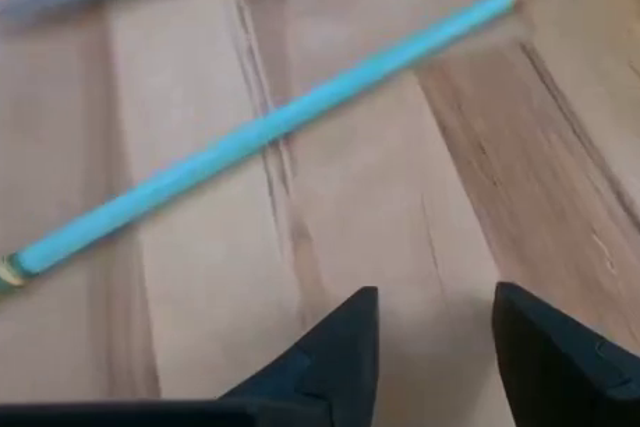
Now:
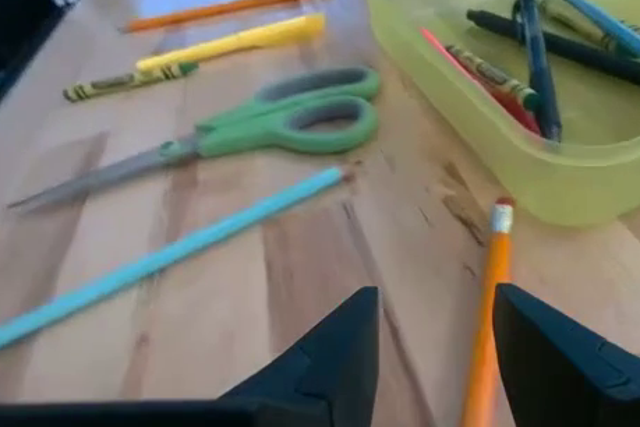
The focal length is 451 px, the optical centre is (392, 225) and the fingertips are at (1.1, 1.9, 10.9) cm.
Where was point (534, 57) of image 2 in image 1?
out of view
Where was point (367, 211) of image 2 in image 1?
[556, 58]
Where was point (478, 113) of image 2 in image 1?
out of view
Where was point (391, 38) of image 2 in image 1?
out of view
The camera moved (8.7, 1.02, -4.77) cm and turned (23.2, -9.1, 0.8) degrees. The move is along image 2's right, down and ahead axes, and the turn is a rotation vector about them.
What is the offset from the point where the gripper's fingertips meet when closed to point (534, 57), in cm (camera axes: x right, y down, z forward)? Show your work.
Match in image 1: out of view, so can't triangulate
Depth ≈ 22.3 cm
Right of the camera = (x − centre x) × depth / focal length = (534 − 392) × 22.3 / 451 = 7.0 cm
Down from the camera = (y − centre y) × depth / focal length = (57 − 225) × 22.3 / 451 = -8.3 cm
Offset = (right, down, depth) − fingertips = (7.0, -8.3, 22.3) − (1.1, 1.9, 10.9) = (5.9, -10.2, 11.4) cm
Between the fingers? no
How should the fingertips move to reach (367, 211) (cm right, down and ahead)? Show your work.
Match in image 1: (556, 58)
Lens distortion: small
Corrected for the turn = (556, 58) rotated by (-23.2, 9.1, -0.8) degrees = (628, 241)
Shift in x = 628 − 367 = 261 px
Pixels from centre = 628 − 392 = 236 px
Depth = (focal length × move right − pixels from centre × move ahead) / shift = (451 × 8.7 − 236 × (-4.77)) / 261 = (3923.7 − (-1125.72)) / 261 = 5049.42 / 261 = 19.3 cm
Right of the camera = (x − centre x) × depth / focal length = (367 − 392) × 19.3 / 451 = -1.1 cm
Down from the camera = (y − centre y) × depth / focal length = (211 − 225) × 19.3 / 451 = -0.6 cm
Offset = (right, down, depth) − fingertips = (-1.1, -0.6, 19.3) − (1.1, 1.9, 10.9) = (-2.2, -2.5, 8.4) cm
Between the fingers? no
